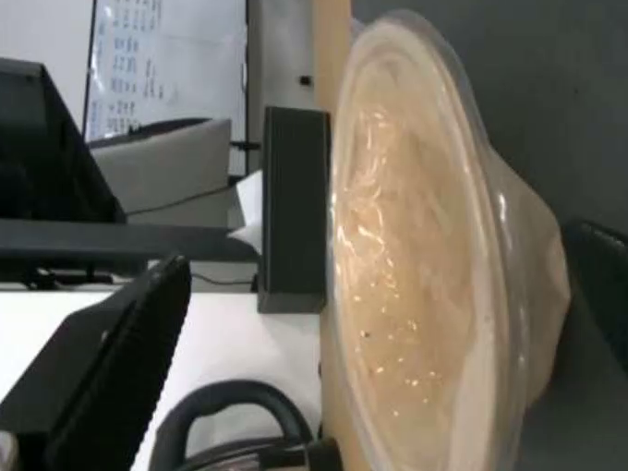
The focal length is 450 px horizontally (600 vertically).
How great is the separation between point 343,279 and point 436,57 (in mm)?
143

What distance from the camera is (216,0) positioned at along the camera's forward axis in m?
2.806

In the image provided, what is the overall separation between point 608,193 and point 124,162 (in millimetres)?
1617

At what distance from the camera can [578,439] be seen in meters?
0.172

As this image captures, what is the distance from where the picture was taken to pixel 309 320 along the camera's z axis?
694mm

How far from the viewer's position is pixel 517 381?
12.2cm

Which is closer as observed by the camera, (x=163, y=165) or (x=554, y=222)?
(x=554, y=222)

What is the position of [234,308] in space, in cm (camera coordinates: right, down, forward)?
(-11.7, 8.1, 67.6)

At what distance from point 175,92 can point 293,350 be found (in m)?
2.265

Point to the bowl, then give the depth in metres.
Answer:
(437, 279), 0.227 metres

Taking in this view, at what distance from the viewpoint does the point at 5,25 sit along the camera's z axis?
2.646 m

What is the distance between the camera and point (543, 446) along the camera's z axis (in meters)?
0.192

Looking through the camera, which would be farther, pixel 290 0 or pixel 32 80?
pixel 290 0

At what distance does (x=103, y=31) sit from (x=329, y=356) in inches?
101.70

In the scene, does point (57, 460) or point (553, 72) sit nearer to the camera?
point (57, 460)

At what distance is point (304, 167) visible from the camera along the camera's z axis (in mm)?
617

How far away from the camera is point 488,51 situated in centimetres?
23.4

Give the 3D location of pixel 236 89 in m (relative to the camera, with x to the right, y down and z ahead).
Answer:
(-0.471, -0.679, 2.755)
